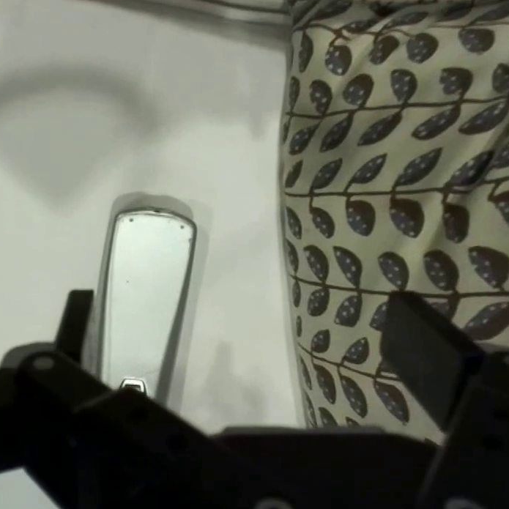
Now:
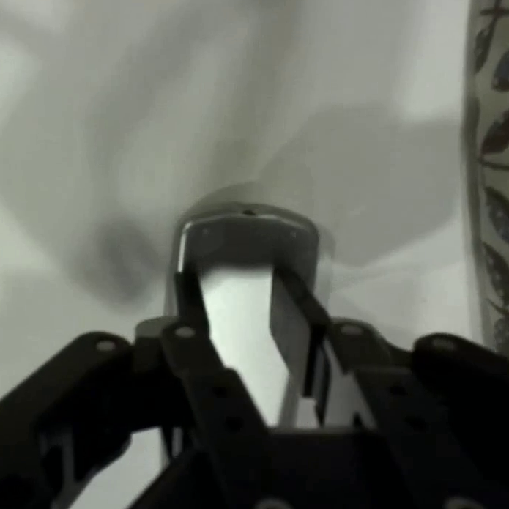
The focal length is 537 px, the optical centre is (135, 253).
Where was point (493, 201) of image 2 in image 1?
[289, 213]
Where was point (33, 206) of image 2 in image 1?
[22, 197]
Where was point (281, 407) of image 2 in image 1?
[170, 338]
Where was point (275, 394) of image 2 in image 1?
[166, 328]
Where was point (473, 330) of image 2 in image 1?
[283, 294]
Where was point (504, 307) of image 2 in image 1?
[295, 275]
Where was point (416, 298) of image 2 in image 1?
[251, 272]
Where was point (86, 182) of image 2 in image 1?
[58, 185]
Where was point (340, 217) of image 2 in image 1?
[209, 220]
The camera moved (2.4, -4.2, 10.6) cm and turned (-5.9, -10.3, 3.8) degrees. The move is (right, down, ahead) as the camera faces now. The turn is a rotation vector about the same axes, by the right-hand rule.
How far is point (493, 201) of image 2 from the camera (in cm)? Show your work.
In image 1: (289, 213)
Lens distortion: small
With the camera's turn undone = (289, 213) rotated by (5.9, 10.3, -3.8) degrees = (398, 137)
Parallax in x = 398 - 493 = -95 px
Pixels from centre = 398 - 135 = 263 px
Depth = (focal length * move right - pixels from centre * move ahead) / parallax = (537 * 2.4 - 263 * 10.6) / (-95) = (1288.8 - 2787.8) / (-95) = -1499 / (-95) = 15.8 cm
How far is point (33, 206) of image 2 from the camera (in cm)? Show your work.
In image 1: (22, 197)
Lens distortion: small
With the camera's turn undone = (22, 197) rotated by (5.9, 10.3, -3.8) degrees = (114, 146)
Parallax in x = 114 - 33 = 81 px
Pixels from centre = 114 - 135 = -21 px
Depth = (focal length * move right - pixels from centre * move ahead) / parallax = (537 * 2.4 - (-21) * 10.6) / 81 = (1288.8 - (-222.6)) / 81 = 1511.4 / 81 = 18.7 cm
